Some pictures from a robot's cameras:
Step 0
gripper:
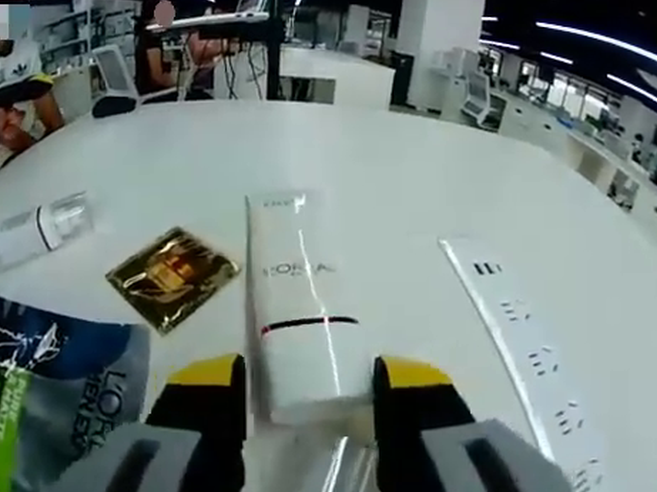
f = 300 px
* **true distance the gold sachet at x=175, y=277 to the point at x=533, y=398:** 22 centimetres
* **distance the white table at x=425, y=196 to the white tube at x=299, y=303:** 20 centimetres
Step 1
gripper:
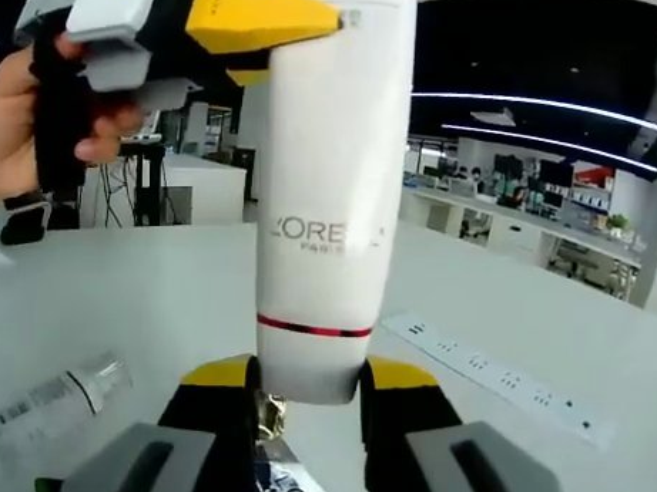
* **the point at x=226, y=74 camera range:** 11 centimetres
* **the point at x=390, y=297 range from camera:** 41 centimetres
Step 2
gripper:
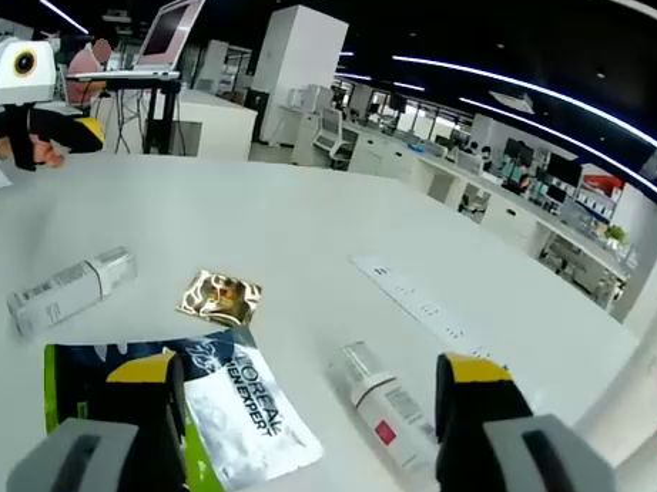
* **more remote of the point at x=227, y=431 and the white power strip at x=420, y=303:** The white power strip at x=420, y=303
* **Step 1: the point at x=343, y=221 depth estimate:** 9 centimetres
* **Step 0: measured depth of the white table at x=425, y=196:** 28 centimetres
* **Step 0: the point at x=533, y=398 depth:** 12 centimetres
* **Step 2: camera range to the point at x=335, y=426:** 18 centimetres
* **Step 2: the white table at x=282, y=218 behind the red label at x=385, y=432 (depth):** 29 centimetres
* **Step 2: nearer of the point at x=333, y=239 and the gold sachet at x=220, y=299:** The gold sachet at x=220, y=299
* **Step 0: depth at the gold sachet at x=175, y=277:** 16 centimetres
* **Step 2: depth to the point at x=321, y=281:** 33 centimetres
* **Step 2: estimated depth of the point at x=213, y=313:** 23 centimetres
